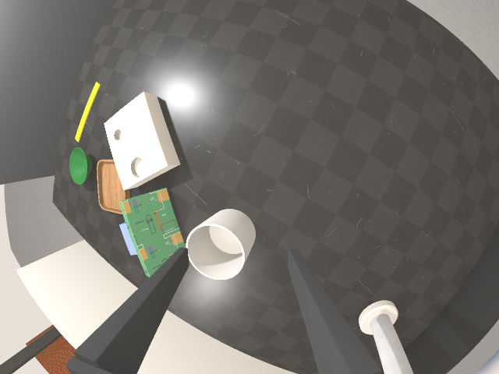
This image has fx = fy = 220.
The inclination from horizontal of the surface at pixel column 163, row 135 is 90°.
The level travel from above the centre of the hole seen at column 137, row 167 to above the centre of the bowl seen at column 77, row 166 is 229 mm.
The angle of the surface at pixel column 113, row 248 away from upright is 90°.
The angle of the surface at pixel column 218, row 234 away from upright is 90°.
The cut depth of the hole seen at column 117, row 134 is 14 mm.
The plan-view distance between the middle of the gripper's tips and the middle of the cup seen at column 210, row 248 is 98 mm.
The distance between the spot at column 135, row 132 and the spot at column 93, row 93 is 241 mm.
